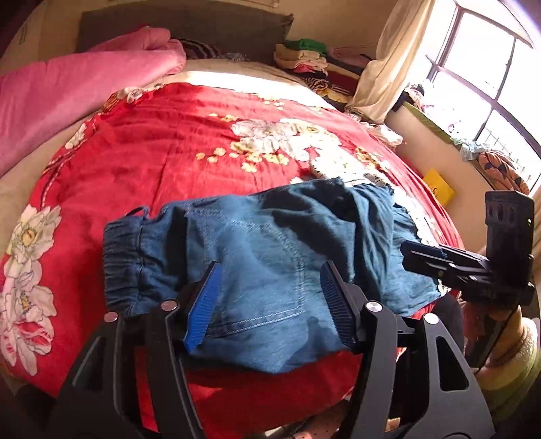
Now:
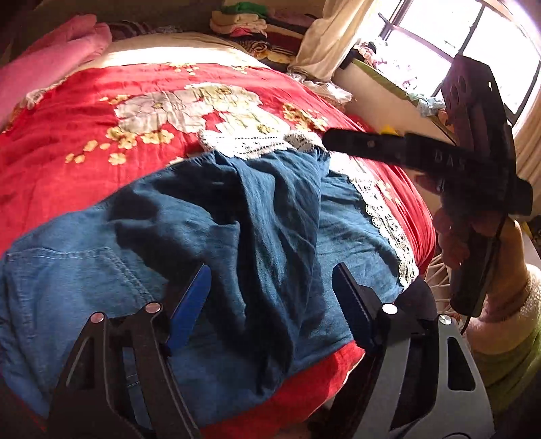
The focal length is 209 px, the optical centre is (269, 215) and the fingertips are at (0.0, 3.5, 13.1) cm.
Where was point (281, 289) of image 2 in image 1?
[375, 268]
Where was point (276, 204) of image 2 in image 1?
[369, 216]
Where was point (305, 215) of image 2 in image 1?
[386, 227]
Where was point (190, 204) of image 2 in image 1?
[325, 207]
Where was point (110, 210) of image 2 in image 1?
[262, 201]
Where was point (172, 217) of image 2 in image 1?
[321, 211]
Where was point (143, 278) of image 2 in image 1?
[296, 247]
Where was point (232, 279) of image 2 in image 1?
[351, 255]
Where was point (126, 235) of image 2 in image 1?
[285, 219]
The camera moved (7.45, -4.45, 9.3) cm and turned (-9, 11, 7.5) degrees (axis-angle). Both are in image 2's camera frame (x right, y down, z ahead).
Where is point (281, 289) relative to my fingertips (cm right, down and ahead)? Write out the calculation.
Same point in image 1: (375, 268)
Lens distortion: significant, but it mostly cancels in the depth
Corrected for the turn = (375, 268) rotated by (9, -11, -7.5) degrees = (330, 221)
Parallax in y = 221 - 289 = -68 px
Pixels from centre = 221 - 215 = 6 px
Depth = (focal length · move down - pixels from centre · move ahead) / parallax = (209 · (-4.45) - 6 · 9.3) / (-68) = (-930.05 - 55.8) / (-68) = -985.85 / (-68) = 14.5 cm
Right of the camera ≈ 0.9 cm
Down from the camera ≈ 5.4 cm
From the fingertips = (right, down, depth) - fingertips = (0.9, 5.4, 14.5) - (0.0, 3.5, 13.1) = (0.9, 1.9, 1.4) cm
Is that point where the fingertips would close? no
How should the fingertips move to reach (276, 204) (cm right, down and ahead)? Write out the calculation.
Same point in image 1: (369, 216)
Lens distortion: too large to triangulate
Estimated depth ≈ 18.4 cm
Right of the camera = (x - centre x) · depth / focal length = (276 - 269) · 18.4 / 209 = 0.6 cm
Down from the camera = (y - centre y) · depth / focal length = (204 - 215) · 18.4 / 209 = -1.0 cm
From the fingertips = (right, down, depth) - fingertips = (0.6, -1.0, 18.4) - (0.0, 3.5, 13.1) = (0.6, -4.5, 5.3) cm
Is that point where the fingertips would close? no
